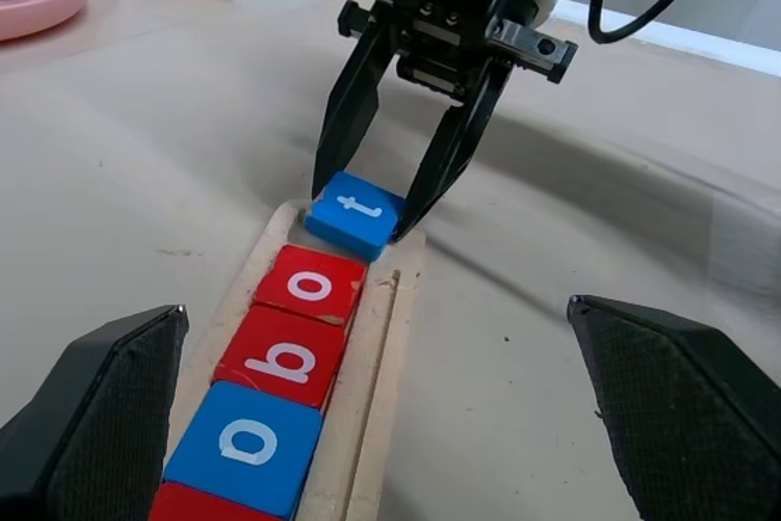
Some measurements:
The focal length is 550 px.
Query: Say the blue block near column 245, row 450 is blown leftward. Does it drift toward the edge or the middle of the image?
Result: The edge
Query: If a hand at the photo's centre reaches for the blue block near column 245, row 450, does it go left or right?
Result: Left
